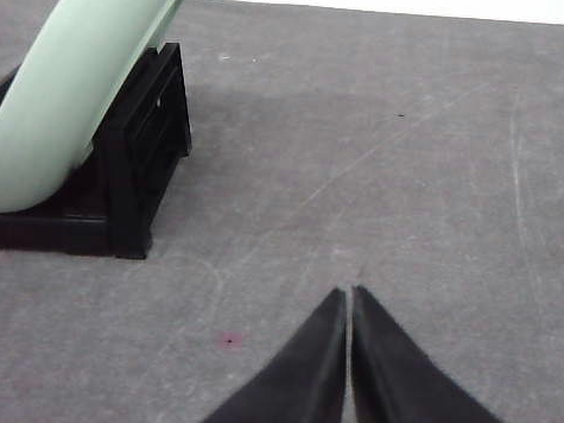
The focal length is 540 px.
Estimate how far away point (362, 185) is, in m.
0.361
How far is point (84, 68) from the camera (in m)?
0.212
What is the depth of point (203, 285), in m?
0.278
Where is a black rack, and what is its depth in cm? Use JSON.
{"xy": [101, 214], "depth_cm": 28.2}
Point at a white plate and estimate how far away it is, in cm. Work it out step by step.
Pixel: (116, 12)
Edges: (44, 25), (125, 77)
Apparent span = sqrt((125 - 44)^2 + (77 - 25)^2) = 96 px
Actual span ≈ 3.8 cm
Distance from the camera = focal length * actual span / apparent span = 540 * 3.8 / 96 = 21.4 cm
